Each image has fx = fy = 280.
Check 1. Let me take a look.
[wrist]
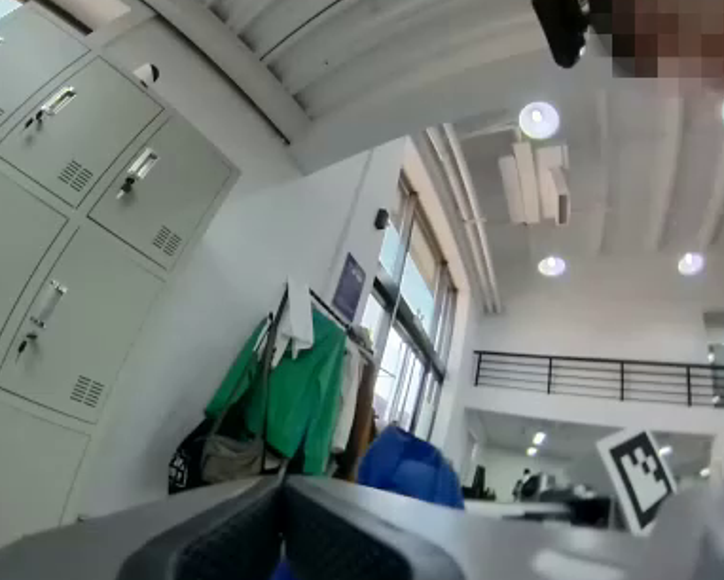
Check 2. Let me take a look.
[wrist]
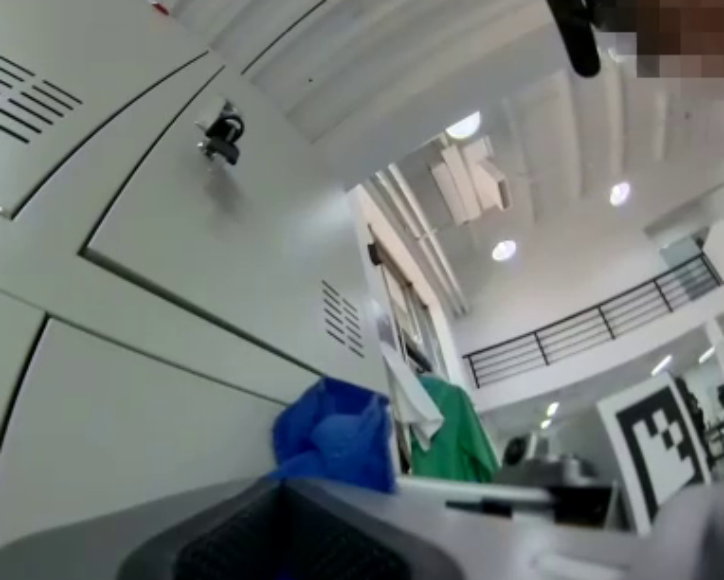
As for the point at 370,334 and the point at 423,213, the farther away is the point at 423,213.
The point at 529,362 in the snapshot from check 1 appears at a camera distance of 5.33 m.
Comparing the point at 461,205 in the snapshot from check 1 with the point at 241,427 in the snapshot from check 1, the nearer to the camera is the point at 241,427 in the snapshot from check 1.
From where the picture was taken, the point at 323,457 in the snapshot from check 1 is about 1.07 m away.
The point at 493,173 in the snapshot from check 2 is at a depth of 4.23 m.
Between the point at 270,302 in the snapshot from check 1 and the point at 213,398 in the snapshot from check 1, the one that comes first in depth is the point at 213,398 in the snapshot from check 1.
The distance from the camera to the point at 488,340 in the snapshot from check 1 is 6.00 m.
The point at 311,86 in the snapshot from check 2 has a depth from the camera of 1.26 m.
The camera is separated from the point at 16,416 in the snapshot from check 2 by 0.04 m.
